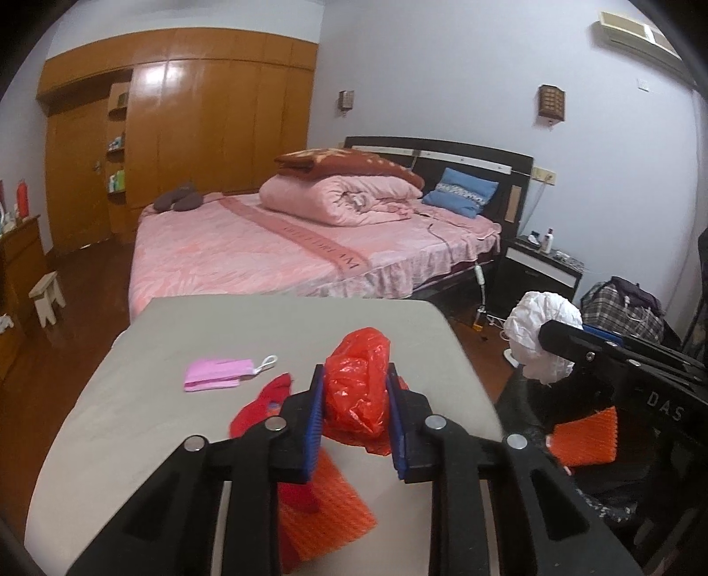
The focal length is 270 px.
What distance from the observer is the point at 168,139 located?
6.499 feet

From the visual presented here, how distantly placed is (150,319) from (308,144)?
11.238ft

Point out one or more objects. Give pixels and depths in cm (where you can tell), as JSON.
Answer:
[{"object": "orange ribbed mesh sheet", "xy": [327, 509]}, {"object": "red cloth scrap", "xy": [260, 404], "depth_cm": 21.3}, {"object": "crumpled red plastic bag", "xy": [358, 385], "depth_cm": 10.2}, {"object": "grey-covered bench", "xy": [133, 398], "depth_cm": 23.8}, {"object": "folded pink face mask", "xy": [218, 374], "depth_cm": 28.7}]

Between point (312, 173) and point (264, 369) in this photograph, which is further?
point (312, 173)

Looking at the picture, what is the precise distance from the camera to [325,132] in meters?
2.789

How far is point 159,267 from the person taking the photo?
2.166 ft

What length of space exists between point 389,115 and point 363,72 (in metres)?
0.713

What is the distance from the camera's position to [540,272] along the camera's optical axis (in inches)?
48.86

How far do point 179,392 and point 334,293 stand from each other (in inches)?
23.28

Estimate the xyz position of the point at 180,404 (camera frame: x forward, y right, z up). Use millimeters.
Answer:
(252, -202, -120)

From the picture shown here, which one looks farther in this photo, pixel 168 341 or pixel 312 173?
pixel 312 173

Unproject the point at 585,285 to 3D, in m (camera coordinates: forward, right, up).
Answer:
(1.289, 1.516, 0.107)

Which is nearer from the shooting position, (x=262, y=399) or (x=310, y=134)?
(x=262, y=399)

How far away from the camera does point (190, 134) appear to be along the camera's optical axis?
6.961 ft

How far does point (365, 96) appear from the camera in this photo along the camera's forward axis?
2211 millimetres

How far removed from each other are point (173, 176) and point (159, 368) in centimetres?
294.6

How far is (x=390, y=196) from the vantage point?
130.4cm

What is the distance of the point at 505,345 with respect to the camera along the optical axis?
4.132 ft
